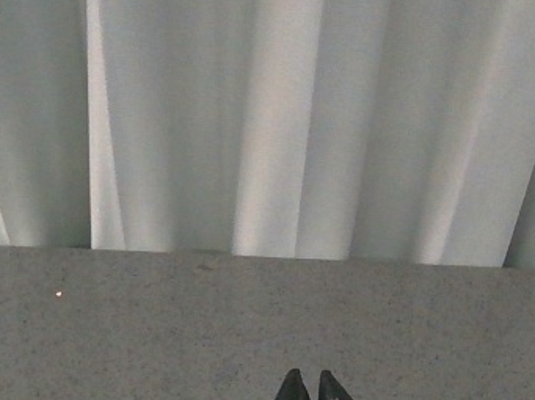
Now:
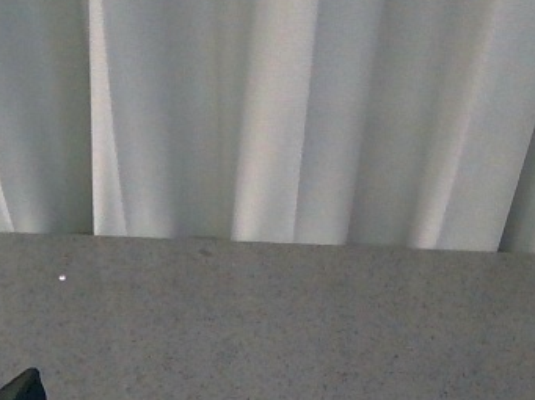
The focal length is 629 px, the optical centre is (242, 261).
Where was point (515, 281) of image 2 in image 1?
[521, 298]
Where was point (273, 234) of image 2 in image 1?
[274, 248]
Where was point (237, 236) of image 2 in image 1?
[238, 250]
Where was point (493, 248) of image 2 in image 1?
[498, 263]
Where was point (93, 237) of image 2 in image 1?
[90, 251]
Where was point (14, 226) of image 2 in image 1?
[10, 239]
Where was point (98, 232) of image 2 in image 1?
[95, 246]
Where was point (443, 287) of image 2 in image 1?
[447, 304]
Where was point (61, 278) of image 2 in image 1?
[58, 294]
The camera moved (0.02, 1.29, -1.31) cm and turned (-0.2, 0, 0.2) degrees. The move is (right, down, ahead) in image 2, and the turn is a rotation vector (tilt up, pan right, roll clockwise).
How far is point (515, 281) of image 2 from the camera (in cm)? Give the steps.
Match in image 1: (521, 298)
Lens distortion: small
Corrected for the turn = (521, 298) rotated by (0.2, 0, -0.2) degrees = (521, 295)
Disparity in y = 295 - 281 = 14 px
Pixels from centre = 295 - 261 = 34 px
Depth = (focal length × move down - pixels from centre × move ahead) / disparity = (629 × 1.29 - 34 × (-1.31)) / 14 = (811.41 - (-44.54)) / 14 = 855.95 / 14 = 61.1 cm
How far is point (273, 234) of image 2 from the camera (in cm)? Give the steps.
Match in image 1: (274, 248)
Lens distortion: small
Corrected for the turn = (274, 248) rotated by (0.2, 0, -0.2) degrees = (274, 246)
Disparity in y = 246 - 234 = 12 px
Pixels from centre = 246 - 261 = -15 px
Depth = (focal length × move down - pixels from centre × move ahead) / disparity = (629 × 1.29 - (-15) × (-1.31)) / 12 = (811.41 - 19.65) / 12 = 791.76 / 12 = 66.0 cm
